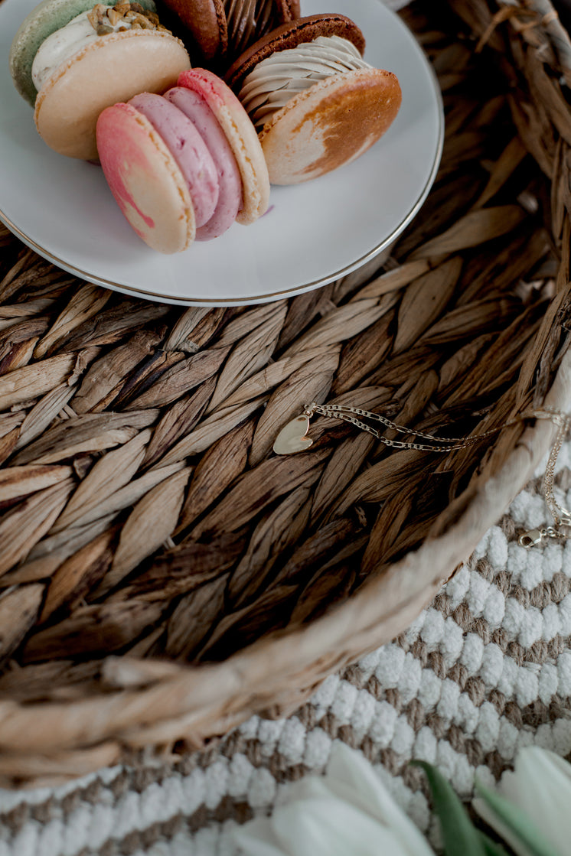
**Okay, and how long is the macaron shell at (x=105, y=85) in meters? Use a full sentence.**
Taking its longest dimension, the macaron shell at (x=105, y=85) measures about 0.046m.

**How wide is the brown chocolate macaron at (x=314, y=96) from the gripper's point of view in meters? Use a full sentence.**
The brown chocolate macaron at (x=314, y=96) measures 0.046m across.

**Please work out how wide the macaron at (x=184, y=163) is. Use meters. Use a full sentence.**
The macaron at (x=184, y=163) is roughly 0.044m across.

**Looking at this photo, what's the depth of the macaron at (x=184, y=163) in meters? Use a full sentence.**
As far as I can tell, the macaron at (x=184, y=163) is 0.241m from the camera.

